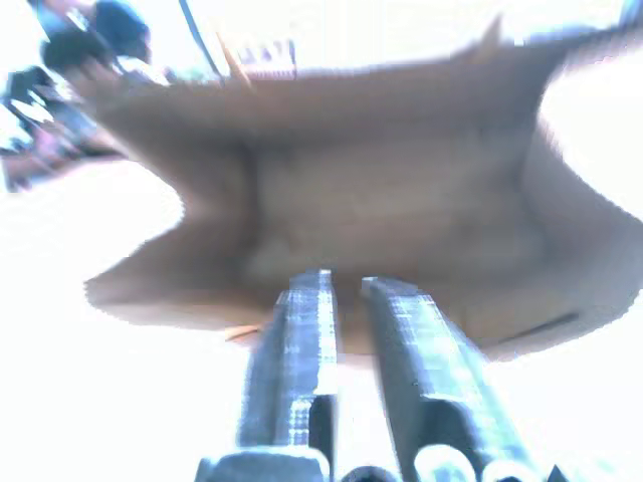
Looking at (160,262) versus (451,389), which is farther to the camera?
(160,262)

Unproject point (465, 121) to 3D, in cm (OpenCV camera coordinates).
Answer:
(5.5, -4.5, 14.7)

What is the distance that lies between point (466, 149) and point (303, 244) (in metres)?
0.07

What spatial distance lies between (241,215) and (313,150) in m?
0.04

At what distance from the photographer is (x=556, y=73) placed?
0.11 meters

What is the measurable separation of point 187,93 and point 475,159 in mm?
109

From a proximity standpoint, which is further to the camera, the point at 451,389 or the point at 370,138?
the point at 370,138

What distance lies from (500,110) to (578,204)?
0.137 feet

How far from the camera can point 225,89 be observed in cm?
13.4

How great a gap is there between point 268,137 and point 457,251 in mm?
88

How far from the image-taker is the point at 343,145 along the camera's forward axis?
16.0 centimetres

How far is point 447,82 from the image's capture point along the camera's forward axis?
0.13 metres

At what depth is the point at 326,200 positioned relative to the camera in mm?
168

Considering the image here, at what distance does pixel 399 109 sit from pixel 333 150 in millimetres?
31

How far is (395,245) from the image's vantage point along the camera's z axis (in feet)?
0.53

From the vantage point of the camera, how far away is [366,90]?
0.452 feet

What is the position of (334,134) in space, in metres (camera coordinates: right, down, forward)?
(0.007, -0.042, 0.156)

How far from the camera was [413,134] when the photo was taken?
6.01 inches

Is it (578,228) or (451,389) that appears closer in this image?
(451,389)

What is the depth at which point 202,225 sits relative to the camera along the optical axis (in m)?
0.16

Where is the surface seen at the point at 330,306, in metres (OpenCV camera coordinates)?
(0.002, 0.012, 0.072)
